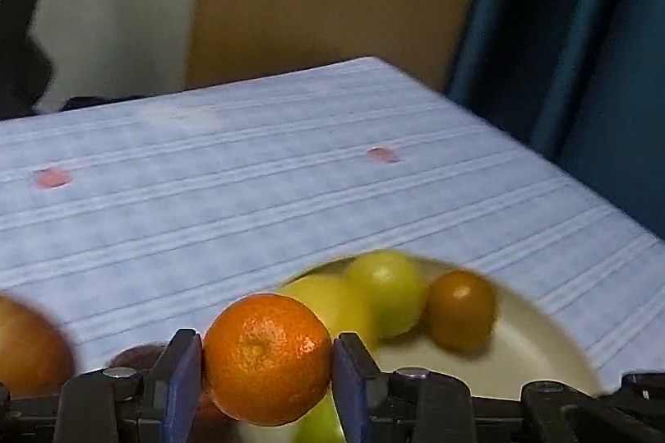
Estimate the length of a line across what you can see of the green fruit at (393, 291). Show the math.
Actual size ≈ 4.4 cm
Opposite edges: (371, 252), (413, 326)
Size in the image = √((413 - 371)² + (326 - 252)²) = 85 px
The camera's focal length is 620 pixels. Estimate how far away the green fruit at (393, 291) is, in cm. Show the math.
Distance from the camera = focal length · actual size / size in the image = 620 · 4.4 / 85 = 32.1 cm
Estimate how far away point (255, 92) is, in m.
0.559
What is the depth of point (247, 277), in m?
0.351
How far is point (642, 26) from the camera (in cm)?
48.8
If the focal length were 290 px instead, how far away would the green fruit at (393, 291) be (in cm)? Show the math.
Distance from the camera = focal length · actual size / size in the image = 290 · 4.4 / 85 = 15.0 cm
